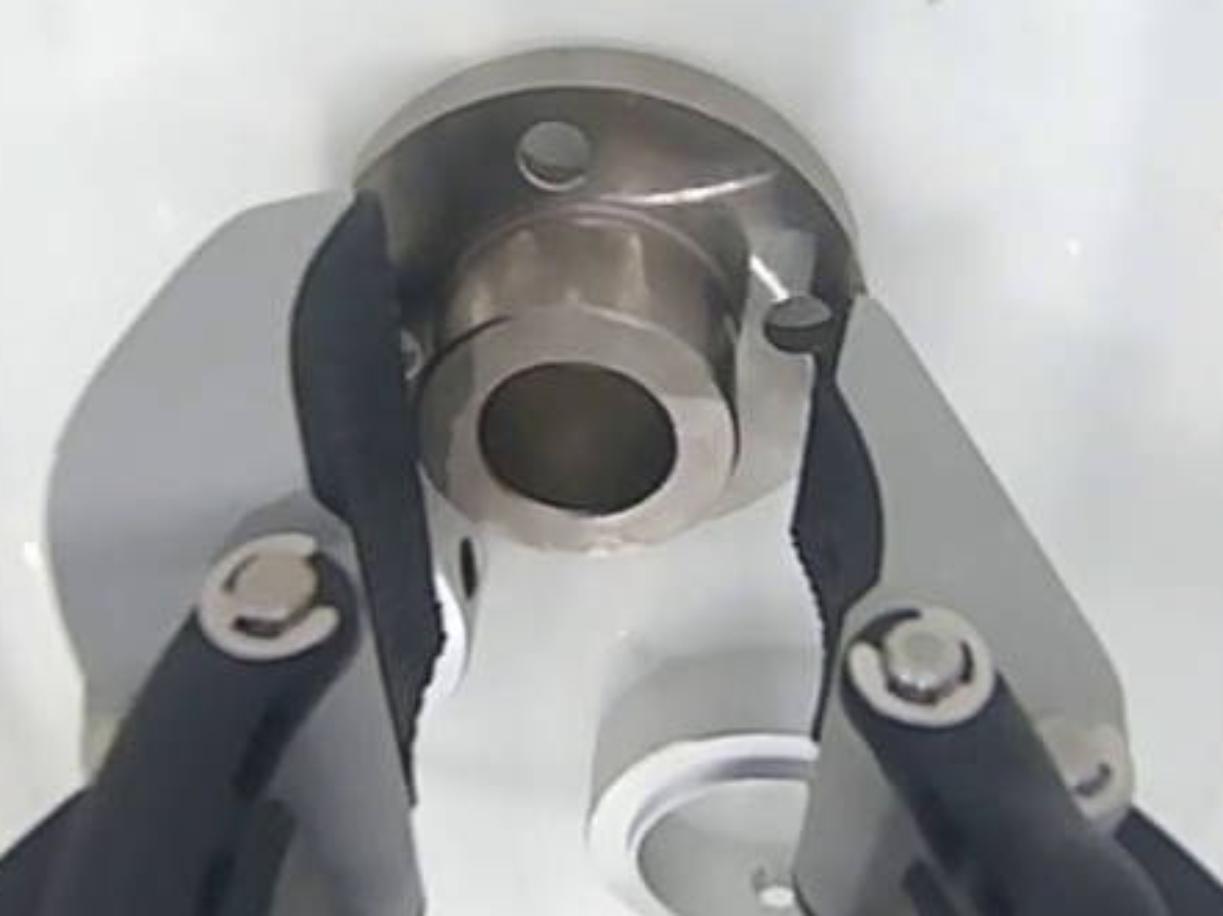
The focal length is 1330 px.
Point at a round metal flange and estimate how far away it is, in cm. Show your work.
Pixel: (601, 225)
Edges: (565, 50), (684, 528)
Span in pixels = √((684 − 565)² + (528 − 50)²) = 493 px
True span ≈ 4.6 cm
Distance from the camera = focal length × true span / span in pixels = 1330 × 4.6 / 493 = 12.4 cm
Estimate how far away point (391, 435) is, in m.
0.115
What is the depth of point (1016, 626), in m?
0.096
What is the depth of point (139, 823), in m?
0.078
